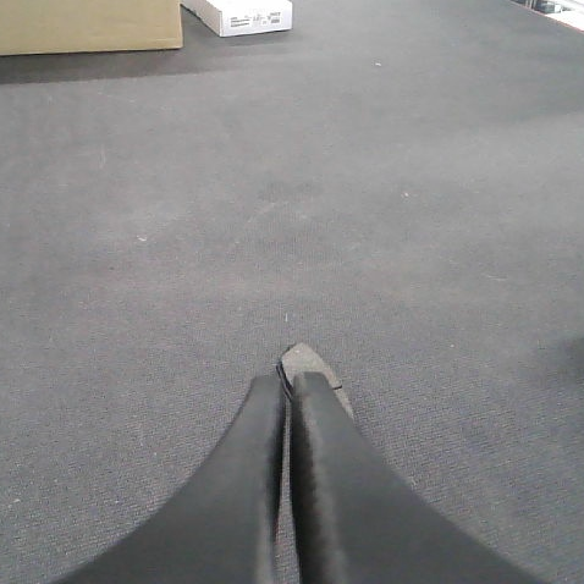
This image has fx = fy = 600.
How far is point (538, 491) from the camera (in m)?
0.363
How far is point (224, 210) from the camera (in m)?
0.606
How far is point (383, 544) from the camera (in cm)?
6.4
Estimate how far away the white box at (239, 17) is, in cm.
112.3
